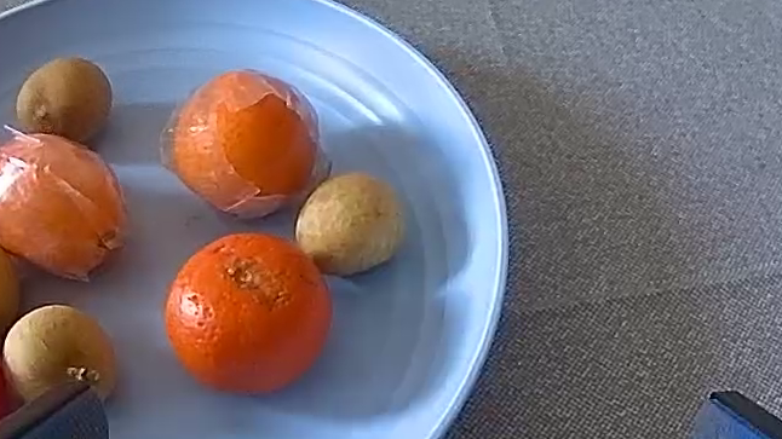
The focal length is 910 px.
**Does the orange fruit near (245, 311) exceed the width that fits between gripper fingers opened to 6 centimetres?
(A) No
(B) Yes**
A

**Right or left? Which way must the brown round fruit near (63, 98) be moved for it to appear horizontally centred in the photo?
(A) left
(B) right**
B

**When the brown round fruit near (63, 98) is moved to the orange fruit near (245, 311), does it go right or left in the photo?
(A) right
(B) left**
A

